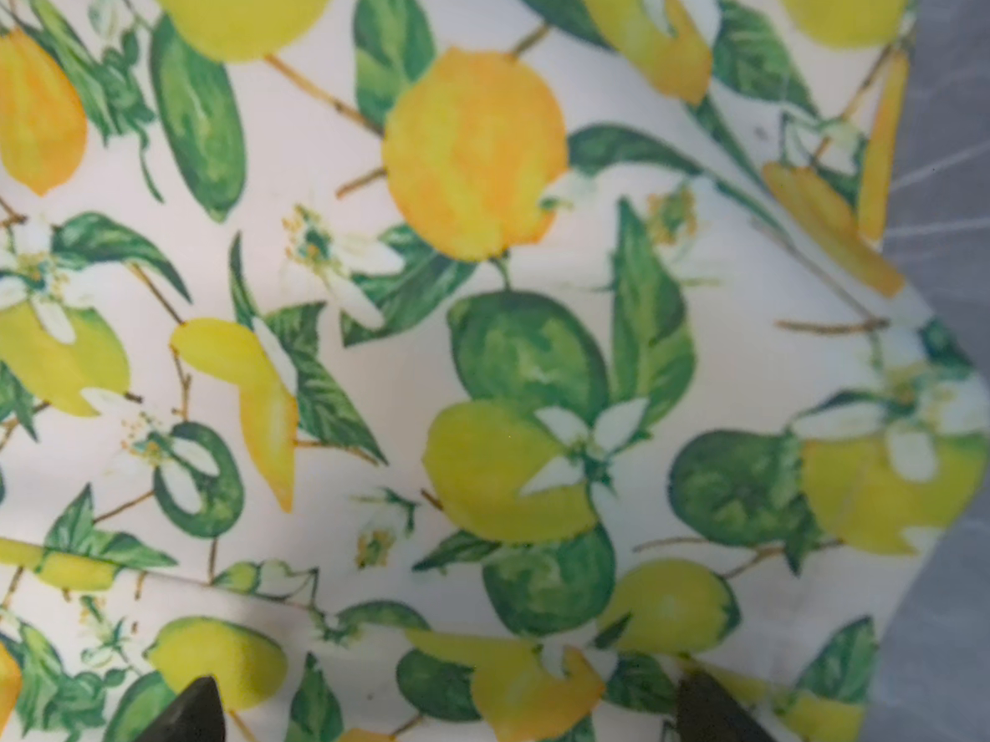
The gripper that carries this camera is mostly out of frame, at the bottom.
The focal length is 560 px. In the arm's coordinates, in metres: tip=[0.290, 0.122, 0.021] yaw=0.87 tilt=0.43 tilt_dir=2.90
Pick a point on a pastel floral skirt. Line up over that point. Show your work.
Pastel floral skirt: at (293, 307)
Spot straight below the gripper: (449, 685)
Gap right in the picture ~ -0.027 m
Gap up in the picture ~ 0.063 m
Picture right, in the arm's axes = (cos(yaw), sin(yaw)) = (cos(0.87), sin(0.87)) = (0.645, 0.764)
Picture up, in the arm's axes = (-sin(yaw), cos(yaw)) = (-0.764, 0.645)
Move = gap right * picture right + gap up * picture up = -0.027 * (0.645, 0.764) + 0.063 * (-0.764, 0.645) = (-0.066, 0.020) m
Goal = tip + move = (0.290, 0.122) + (-0.066, 0.020) = (0.224, 0.142) m
Distance to move = sqrt((-0.066)**2 + 0.020**2) = 0.069 m
Lined up already (within 0.02 m)? 0.069 >= 0.02, so no
